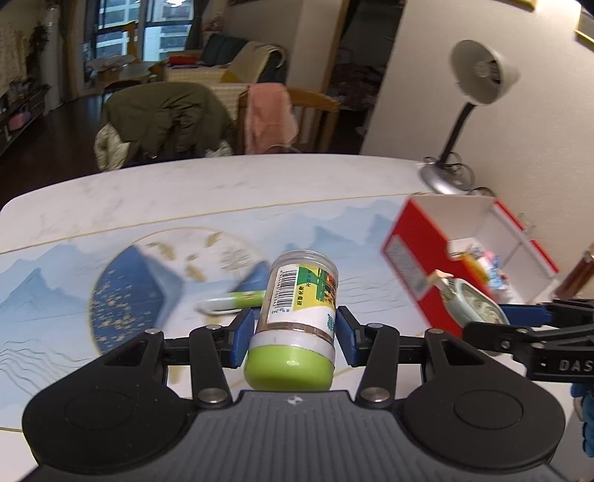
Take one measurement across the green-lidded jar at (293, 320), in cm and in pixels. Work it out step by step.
Actual span: about 3.8 cm
Endpoints: (258, 319), (335, 322)
Span in the image = sqrt((335 - 258)^2 + (322 - 319)^2) = 77 px
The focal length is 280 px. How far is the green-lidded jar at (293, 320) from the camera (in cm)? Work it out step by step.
Depth = focal length * actual span / span in the image = 280 * 3.8 / 77 = 13.8 cm
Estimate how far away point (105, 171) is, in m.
0.959
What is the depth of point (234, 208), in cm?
44.2
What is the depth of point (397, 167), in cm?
69.6
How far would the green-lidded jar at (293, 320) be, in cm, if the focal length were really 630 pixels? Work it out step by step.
Depth = focal length * actual span / span in the image = 630 * 3.8 / 77 = 31.1 cm
